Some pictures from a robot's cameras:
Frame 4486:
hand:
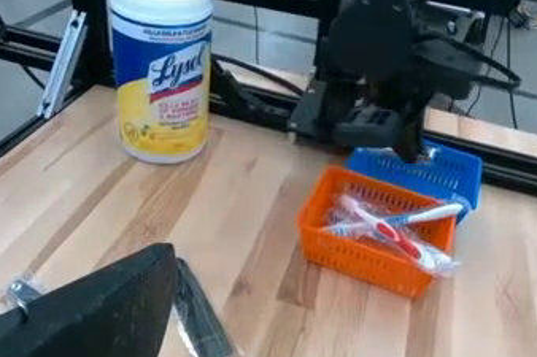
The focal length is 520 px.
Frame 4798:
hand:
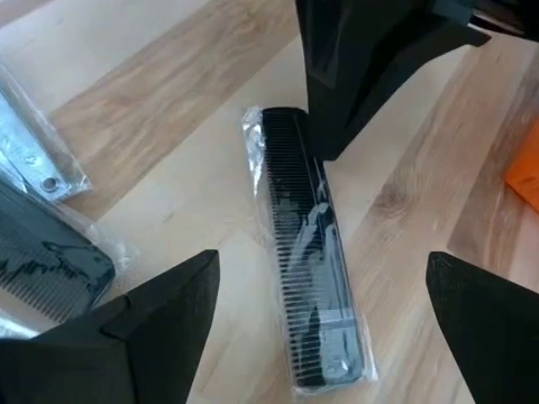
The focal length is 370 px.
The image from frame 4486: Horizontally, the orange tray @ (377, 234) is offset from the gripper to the right.
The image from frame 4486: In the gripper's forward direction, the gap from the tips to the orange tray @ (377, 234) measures 14.9 inches.
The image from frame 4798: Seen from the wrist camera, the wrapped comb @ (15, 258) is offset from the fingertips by 4.1 inches to the left.
